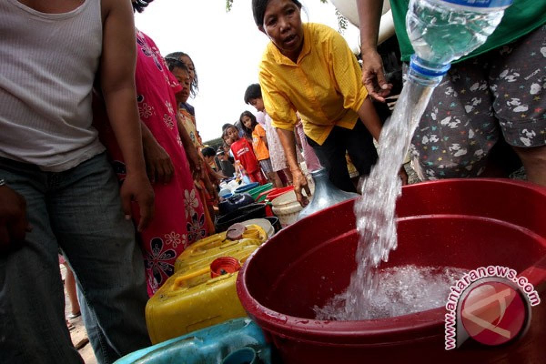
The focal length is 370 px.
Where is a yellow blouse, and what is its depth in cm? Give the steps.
Location: (313, 84)
Edges: (292, 130), (336, 32)
Apparent span = √((336 − 292)² + (130 − 32)²) = 107 px
Physical span ≈ 45.0 cm
Depth = focal length × physical span ÷ apparent span = 370 × 45.0 ÷ 107 = 155.6 cm
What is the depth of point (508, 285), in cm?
46.3
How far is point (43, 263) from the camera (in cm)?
86.0
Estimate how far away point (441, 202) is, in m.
0.833
